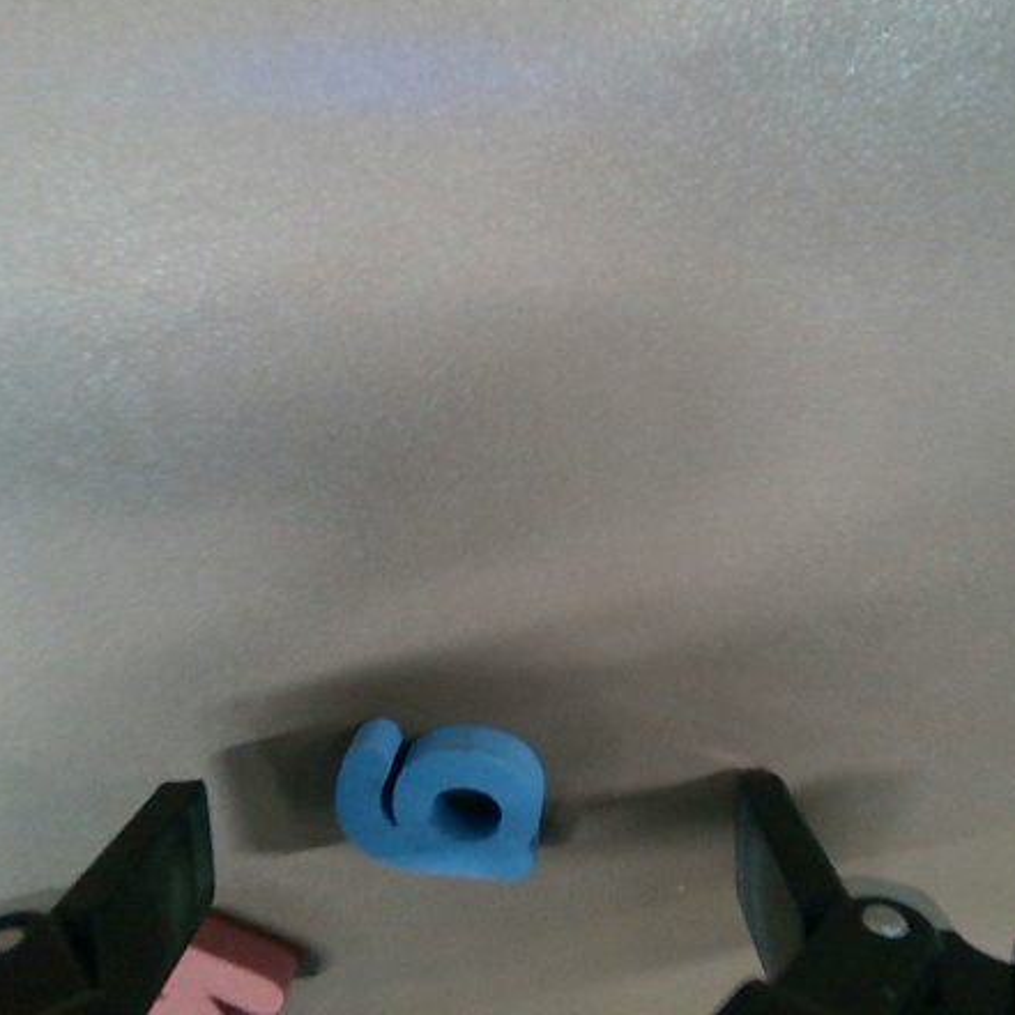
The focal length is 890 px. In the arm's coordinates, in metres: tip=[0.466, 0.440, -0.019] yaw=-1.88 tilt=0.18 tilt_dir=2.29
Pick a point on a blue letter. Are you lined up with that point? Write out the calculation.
Blue letter: at (440, 799)
Where the gripper would land: (475, 790)
Error right in the image ≈ -0.003 m
Error up in the image ≈ 0.010 m
Image right, in the arm's axes = (cos(yaw), sin(yaw)) = (cos(-1.88), sin(-1.88)) = (-0.304, -0.953)
Image up, in the arm's axes = (-sin(yaw), cos(yaw)) = (0.953, -0.304)
Move = error right × image right + error up × image up = -0.003 × (-0.304, -0.953) + 0.010 × (0.953, -0.304) = (0.010, 0.000) m
New position = tip + move = (0.466, 0.440) + (0.010, 0.000) = (0.476, 0.440) m
Distance to move = √(0.010² + 0.000²) = 0.010 m
Lined up (within 0.02 m)? 0.010 < 0.02, so yes
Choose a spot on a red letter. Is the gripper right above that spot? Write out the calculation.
Red letter: at (231, 967)
Where the gripper would land: (475, 790)
Error right in the image ≈ -0.040 m
Error up in the image ≈ -0.022 m
Image right, in the arm's axes = (cos(yaw), sin(yaw)) = (cos(-1.88), sin(-1.88)) = (-0.304, -0.953)
Image up, in the arm's axes = (-sin(yaw), cos(yaw)) = (0.953, -0.304)
Move = error right × image right + error up × image up = -0.040 × (-0.304, -0.953) + (-0.022) × (0.953, -0.304) = (-0.009, 0.045) m
New position = tip + move = (0.466, 0.440) + (-0.009, 0.045) = (0.457, 0.485) m
Distance to move = √((-0.009)² + 0.045²) = 0.046 m
Lined up (within 0.02 m)? 0.046 ≥ 0.02, so no
